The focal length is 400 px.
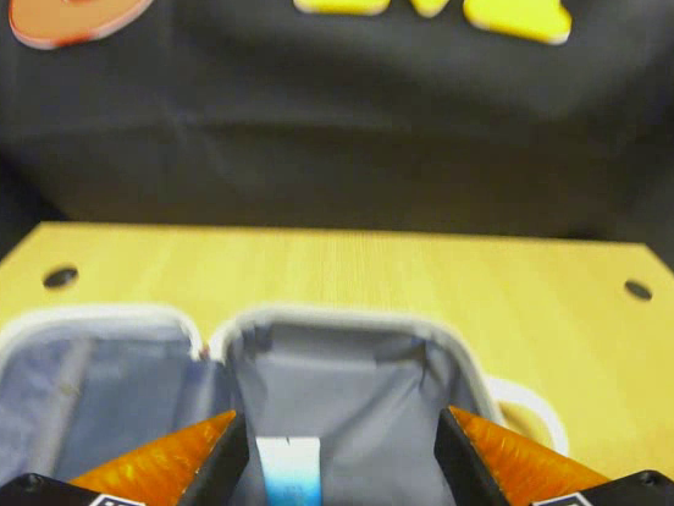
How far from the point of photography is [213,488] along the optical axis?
94 millimetres

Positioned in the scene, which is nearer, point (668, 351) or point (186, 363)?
point (186, 363)

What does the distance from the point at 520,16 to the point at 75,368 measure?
618mm

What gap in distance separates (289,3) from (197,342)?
1.345 ft

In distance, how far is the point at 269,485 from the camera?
21.9cm

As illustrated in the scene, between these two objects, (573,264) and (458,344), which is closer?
(458,344)

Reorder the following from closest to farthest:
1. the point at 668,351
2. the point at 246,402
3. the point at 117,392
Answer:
the point at 117,392
the point at 246,402
the point at 668,351

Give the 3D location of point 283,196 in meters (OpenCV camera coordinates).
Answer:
(-0.070, -0.084, 0.496)

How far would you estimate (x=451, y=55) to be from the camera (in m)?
0.382

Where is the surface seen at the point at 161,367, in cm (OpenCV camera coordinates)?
(-13.9, 10.1, 27.1)

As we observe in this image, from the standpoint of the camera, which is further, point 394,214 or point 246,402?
point 394,214

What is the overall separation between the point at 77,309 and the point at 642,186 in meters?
0.770

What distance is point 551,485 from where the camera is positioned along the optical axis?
7.6cm

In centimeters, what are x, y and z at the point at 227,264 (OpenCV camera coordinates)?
(-13.8, 1.7, 47.5)

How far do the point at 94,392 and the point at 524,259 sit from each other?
54.8cm

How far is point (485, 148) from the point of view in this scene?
1.481 feet

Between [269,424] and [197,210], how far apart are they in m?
0.347

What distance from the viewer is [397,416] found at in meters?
0.292

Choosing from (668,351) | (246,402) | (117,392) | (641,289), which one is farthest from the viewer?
(641,289)

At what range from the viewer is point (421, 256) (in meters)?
0.513

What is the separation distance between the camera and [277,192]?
492 millimetres

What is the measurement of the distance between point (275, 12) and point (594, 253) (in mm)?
611

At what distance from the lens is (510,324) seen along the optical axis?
0.399 metres
